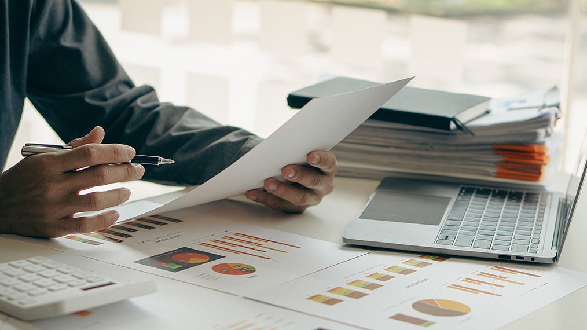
Q: How long is the ballpoint pen, measured along its longest visible side?
A: Probably 14.3cm.
Q: How long is the black notebook from one end to the other?
A: Somewhere around 22.8cm.
Q: Looking at this picture, how long is the white paper sheet at column 207, row 248?
A: That's around 31.7cm.
